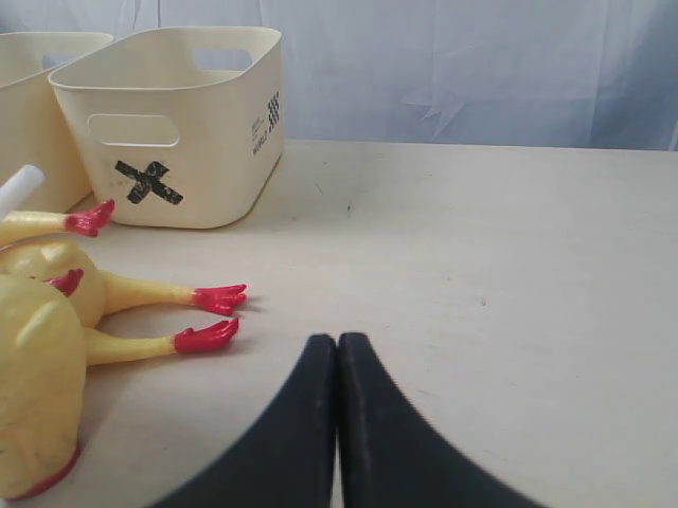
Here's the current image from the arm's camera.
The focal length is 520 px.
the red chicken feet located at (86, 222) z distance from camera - 0.33 meters
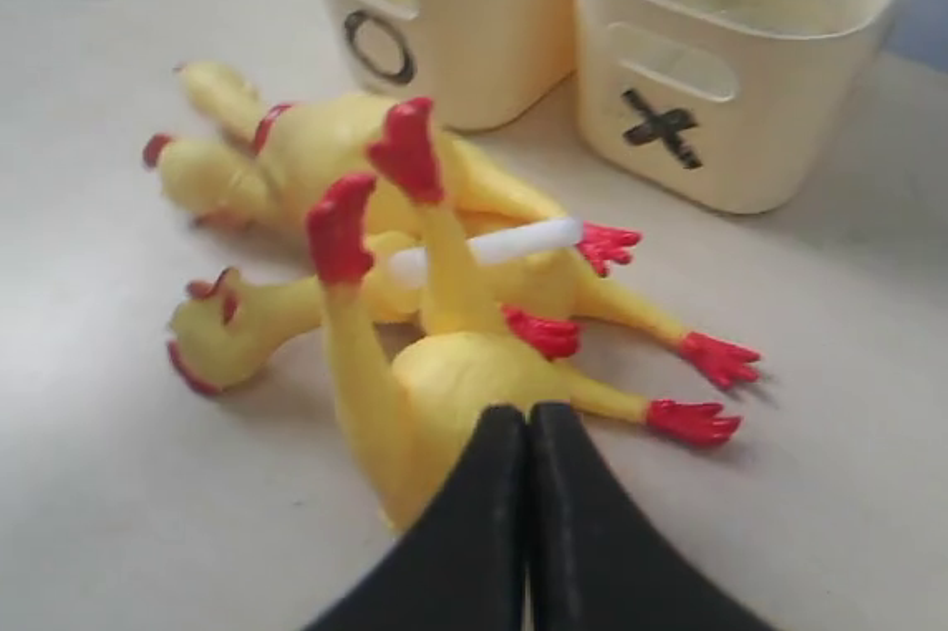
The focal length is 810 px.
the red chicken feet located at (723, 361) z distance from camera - 0.44 meters
